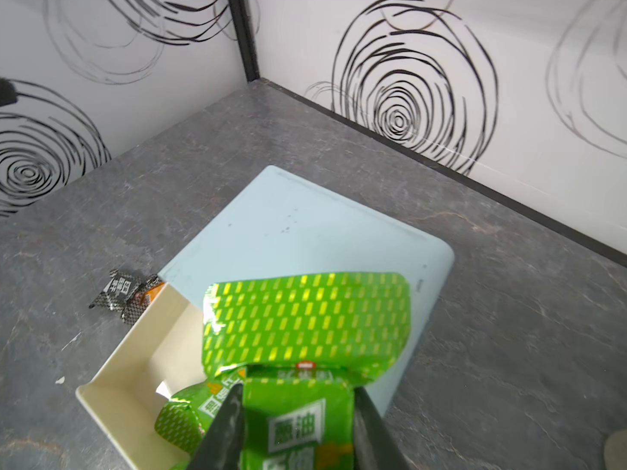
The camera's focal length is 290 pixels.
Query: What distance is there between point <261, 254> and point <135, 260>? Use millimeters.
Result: 312
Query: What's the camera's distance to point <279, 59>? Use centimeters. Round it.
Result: 67
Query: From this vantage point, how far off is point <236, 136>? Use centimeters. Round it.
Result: 58
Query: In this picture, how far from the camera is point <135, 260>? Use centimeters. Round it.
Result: 42
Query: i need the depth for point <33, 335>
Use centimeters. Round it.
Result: 36
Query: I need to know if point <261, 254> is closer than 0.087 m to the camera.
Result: No.
